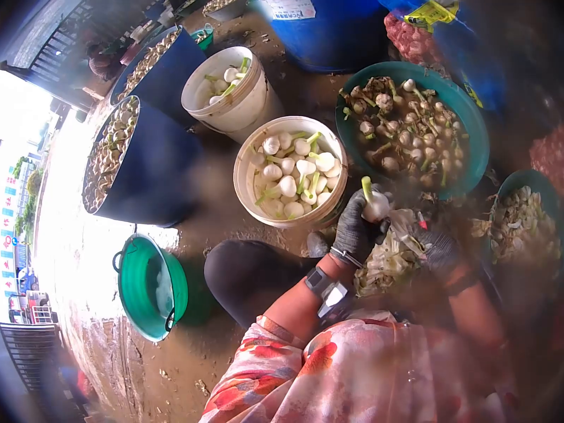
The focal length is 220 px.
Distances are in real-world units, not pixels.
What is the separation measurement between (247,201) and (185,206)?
571mm

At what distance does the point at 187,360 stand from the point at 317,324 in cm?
104.0

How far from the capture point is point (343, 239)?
1.108 ft

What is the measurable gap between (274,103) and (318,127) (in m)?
0.345

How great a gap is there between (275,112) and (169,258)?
780mm

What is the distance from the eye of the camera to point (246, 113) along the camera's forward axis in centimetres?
68.8

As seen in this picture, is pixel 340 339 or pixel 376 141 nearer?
pixel 340 339

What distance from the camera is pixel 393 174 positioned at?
61.1 cm

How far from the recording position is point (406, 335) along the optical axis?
8.36 inches

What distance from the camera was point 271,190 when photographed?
621mm

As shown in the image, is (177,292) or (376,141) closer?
(376,141)

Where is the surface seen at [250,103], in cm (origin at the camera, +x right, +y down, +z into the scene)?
(-10.6, -36.1, 65.4)

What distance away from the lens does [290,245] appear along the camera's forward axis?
0.802 m

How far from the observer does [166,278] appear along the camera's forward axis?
3.336ft

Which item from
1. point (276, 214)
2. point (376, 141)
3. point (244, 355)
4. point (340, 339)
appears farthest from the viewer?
point (376, 141)

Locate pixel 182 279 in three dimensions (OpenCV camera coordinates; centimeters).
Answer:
(-47.4, 31.8, 91.2)

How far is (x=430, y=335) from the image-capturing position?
0.668 feet

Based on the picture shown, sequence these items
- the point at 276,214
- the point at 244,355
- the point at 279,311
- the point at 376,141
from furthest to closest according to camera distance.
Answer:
the point at 376,141 → the point at 276,214 → the point at 279,311 → the point at 244,355

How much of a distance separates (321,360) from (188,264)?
94.1cm

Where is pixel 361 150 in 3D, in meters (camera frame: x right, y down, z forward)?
(0.257, -0.199, 0.656)

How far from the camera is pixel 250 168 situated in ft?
2.096

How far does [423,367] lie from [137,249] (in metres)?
1.294
